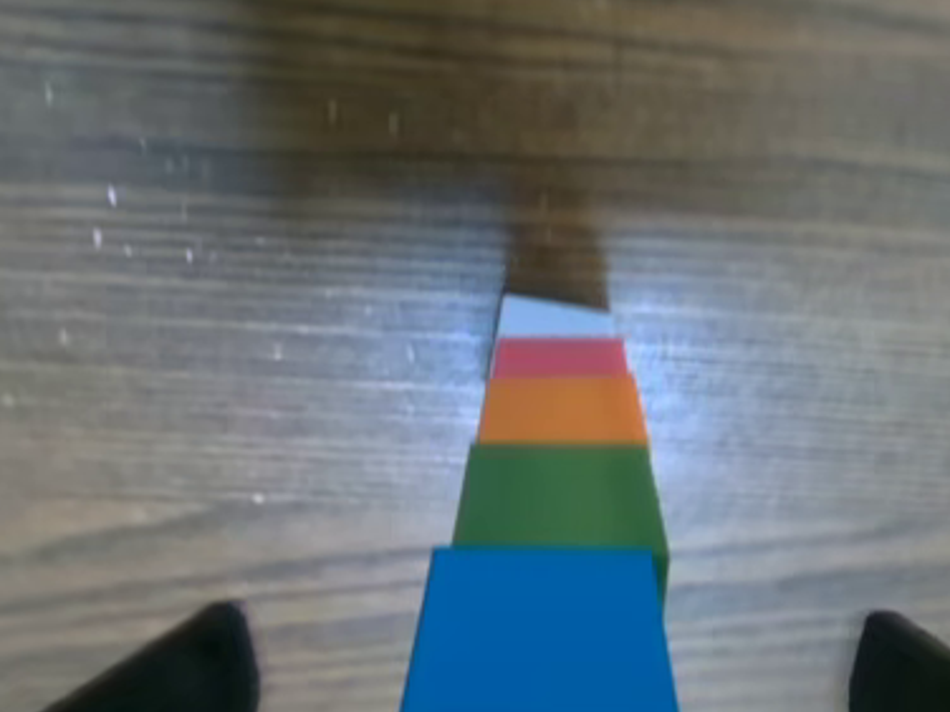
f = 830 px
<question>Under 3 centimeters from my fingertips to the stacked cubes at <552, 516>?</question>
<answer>Yep.</answer>
